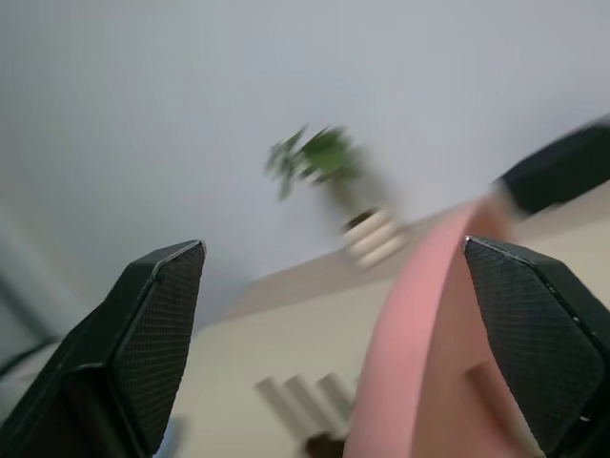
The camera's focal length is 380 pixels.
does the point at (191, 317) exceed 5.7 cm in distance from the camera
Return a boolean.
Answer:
True
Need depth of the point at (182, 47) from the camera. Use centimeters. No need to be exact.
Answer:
It's roughly 82 cm from the lens.
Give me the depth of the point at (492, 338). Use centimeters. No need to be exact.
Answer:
Roughly 9 cm from the viewpoint.
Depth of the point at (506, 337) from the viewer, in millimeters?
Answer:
I'd say 84 mm.
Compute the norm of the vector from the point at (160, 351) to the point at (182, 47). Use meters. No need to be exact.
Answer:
~0.89 m
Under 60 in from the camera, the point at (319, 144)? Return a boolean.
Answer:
True
